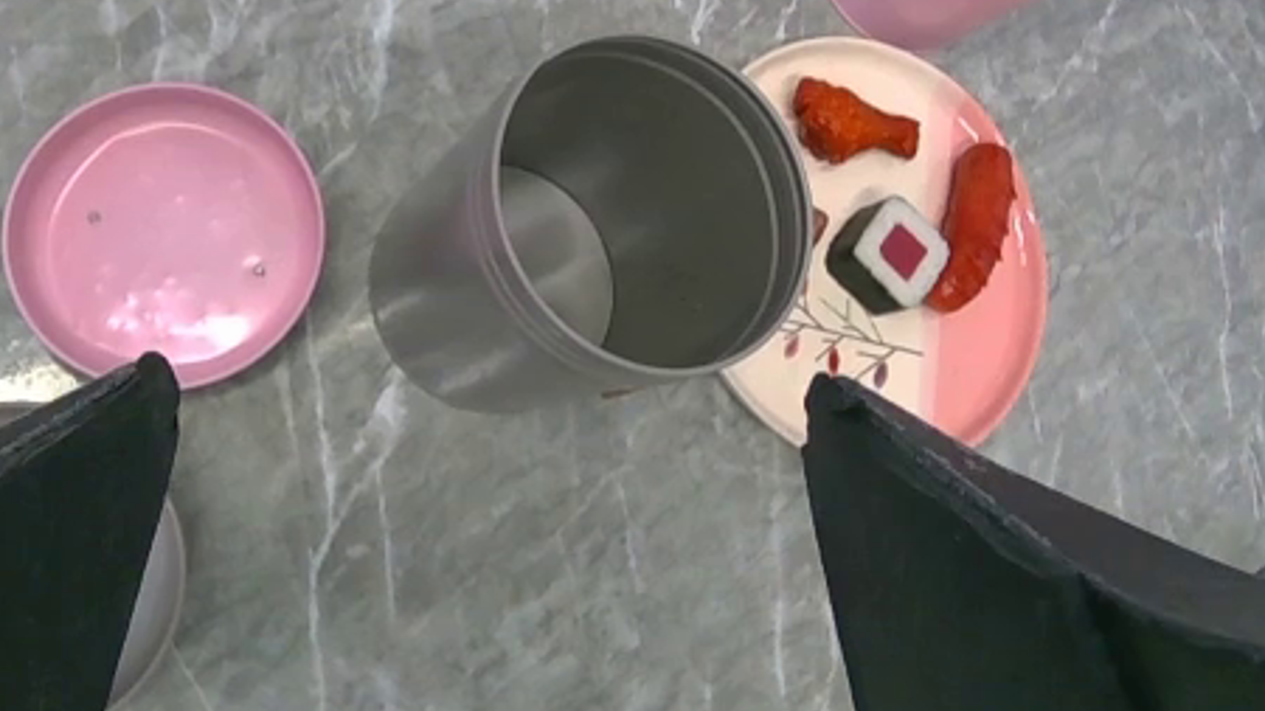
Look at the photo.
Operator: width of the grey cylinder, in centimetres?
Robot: Close to 10.1 centimetres.
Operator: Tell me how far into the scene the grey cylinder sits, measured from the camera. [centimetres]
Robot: It's 47.3 centimetres away.
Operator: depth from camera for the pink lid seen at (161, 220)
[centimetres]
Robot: That's 41.4 centimetres.
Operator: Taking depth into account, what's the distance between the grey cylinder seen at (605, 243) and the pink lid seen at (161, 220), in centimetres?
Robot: The distance is about 18.1 centimetres.
